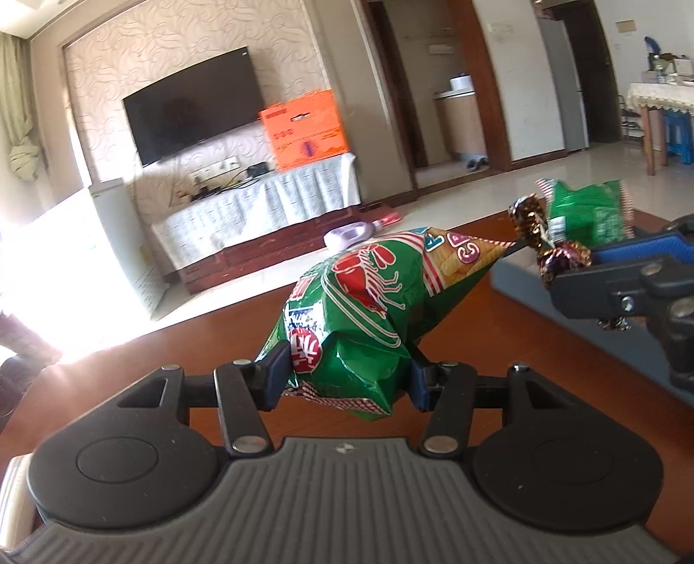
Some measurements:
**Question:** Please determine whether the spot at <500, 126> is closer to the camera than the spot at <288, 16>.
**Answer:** no

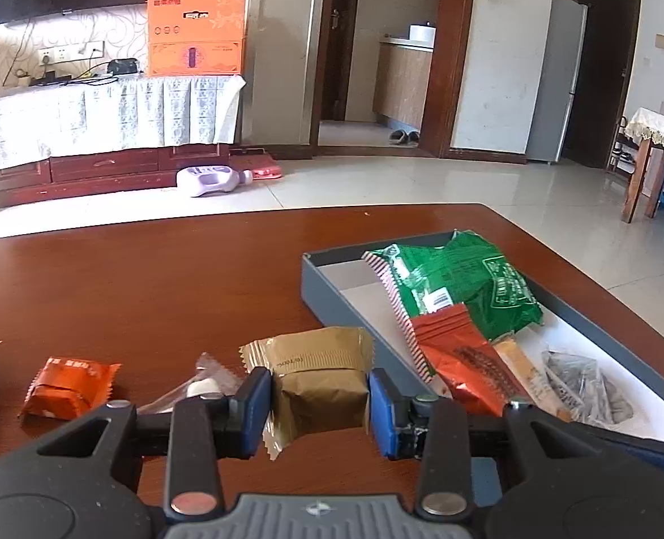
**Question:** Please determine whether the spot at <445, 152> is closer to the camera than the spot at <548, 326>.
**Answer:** no

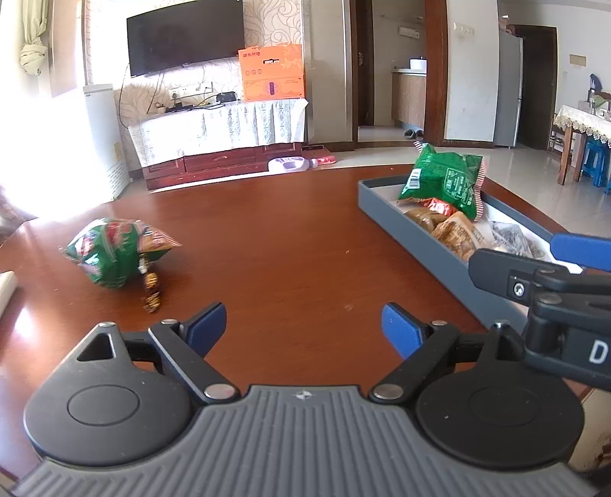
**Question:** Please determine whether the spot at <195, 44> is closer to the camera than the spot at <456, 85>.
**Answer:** yes

